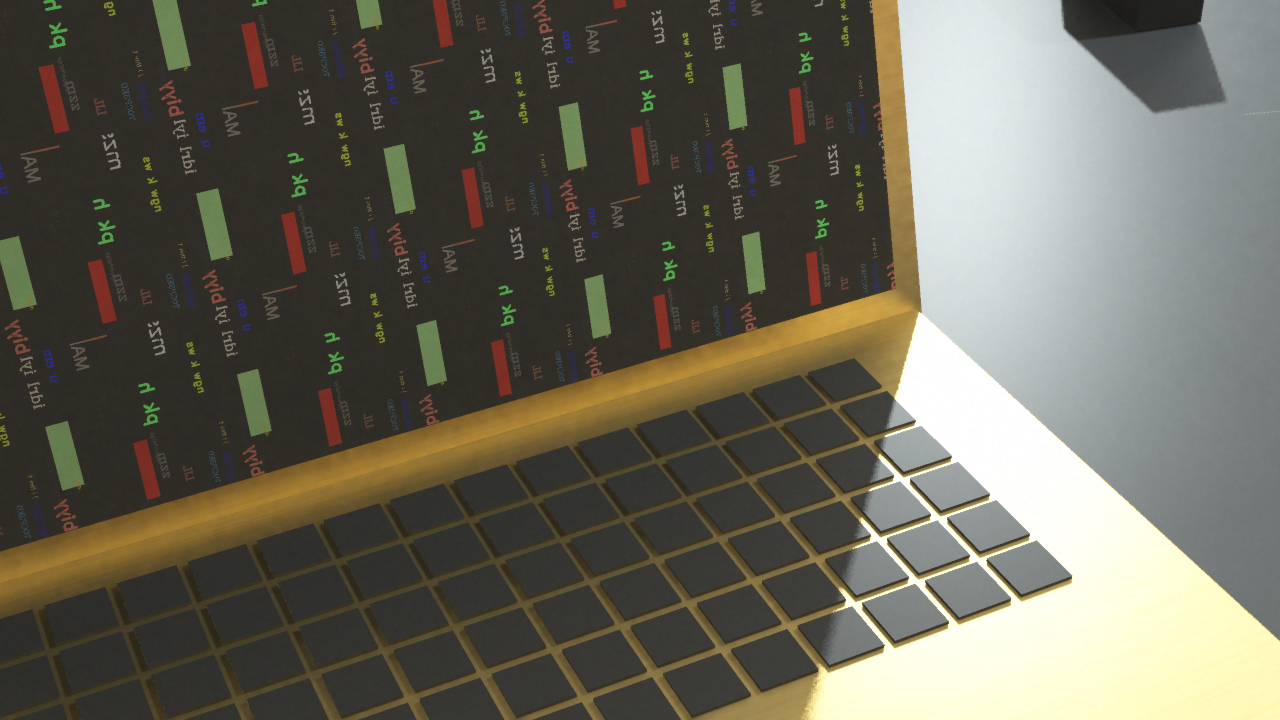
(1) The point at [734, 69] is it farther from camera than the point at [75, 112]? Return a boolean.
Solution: true
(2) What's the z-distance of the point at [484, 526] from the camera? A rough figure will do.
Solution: about 520 millimetres
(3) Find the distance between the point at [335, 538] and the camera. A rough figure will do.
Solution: about 517 millimetres
